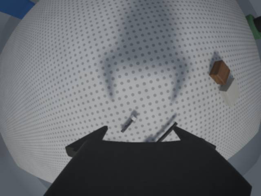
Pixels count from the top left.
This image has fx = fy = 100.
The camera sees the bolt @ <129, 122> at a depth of one hundred fifty-eight millimetres.
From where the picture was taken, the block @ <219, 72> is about one hundred eighteen millimetres away.
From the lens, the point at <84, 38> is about one hundred forty-seven millimetres away.
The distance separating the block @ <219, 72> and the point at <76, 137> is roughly two hundred ninety-one millimetres.
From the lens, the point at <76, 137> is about one hundred seventy-nine millimetres away.
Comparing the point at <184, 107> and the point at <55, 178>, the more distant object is the point at <55, 178>.
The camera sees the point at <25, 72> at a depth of one hundred sixty-seven millimetres.
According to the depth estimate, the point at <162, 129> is one hundred sixty-four millimetres from the camera.
